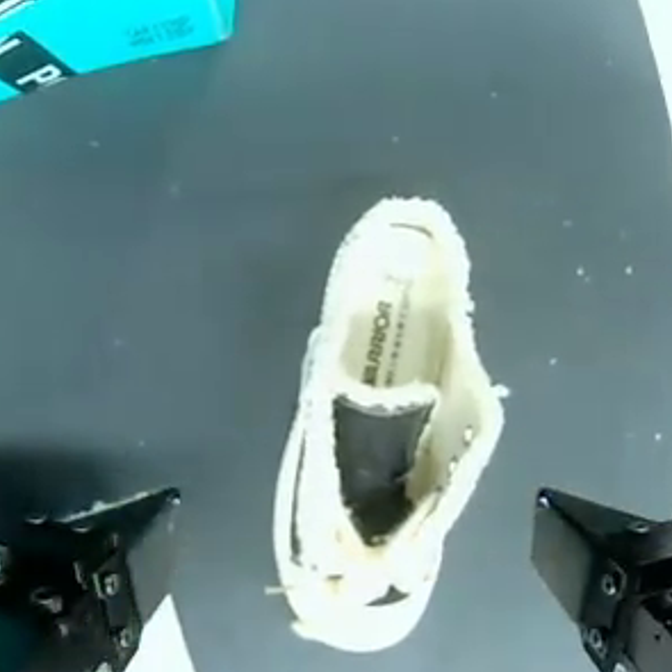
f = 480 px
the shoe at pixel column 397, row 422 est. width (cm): 8
